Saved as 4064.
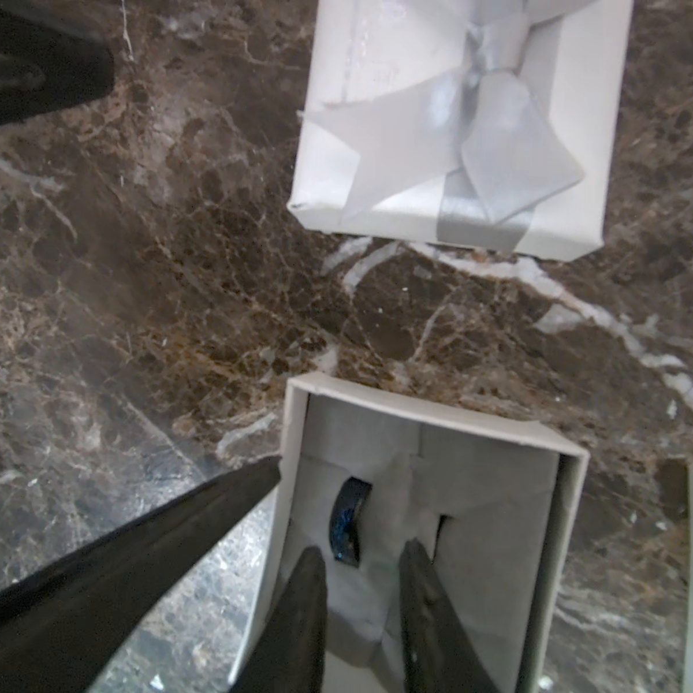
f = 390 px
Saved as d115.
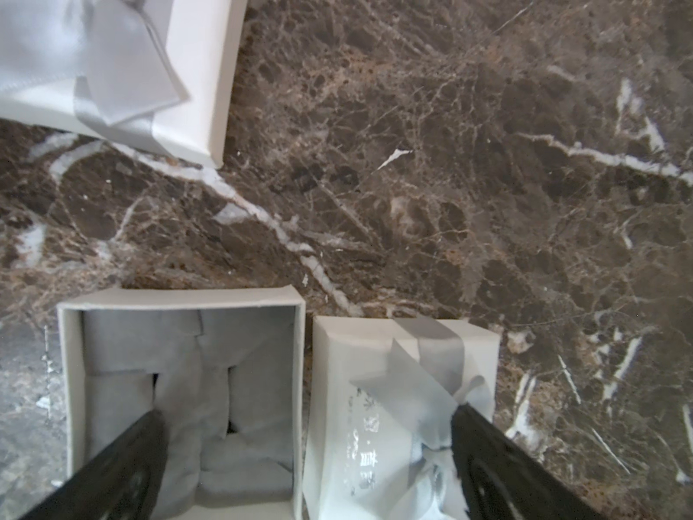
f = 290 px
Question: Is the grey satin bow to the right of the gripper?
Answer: No.

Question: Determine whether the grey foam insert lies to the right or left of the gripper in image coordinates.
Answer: Left.

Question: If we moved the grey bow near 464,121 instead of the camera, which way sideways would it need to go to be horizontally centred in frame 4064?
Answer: Left.

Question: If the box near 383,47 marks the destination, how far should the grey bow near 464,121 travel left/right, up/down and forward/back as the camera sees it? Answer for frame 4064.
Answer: 17mm left; 18mm up; 4mm forward.

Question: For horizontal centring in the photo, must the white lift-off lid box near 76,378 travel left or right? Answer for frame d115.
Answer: Right.

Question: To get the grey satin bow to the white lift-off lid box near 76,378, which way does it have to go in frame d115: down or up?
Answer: Down.

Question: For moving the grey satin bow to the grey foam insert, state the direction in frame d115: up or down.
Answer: Down.

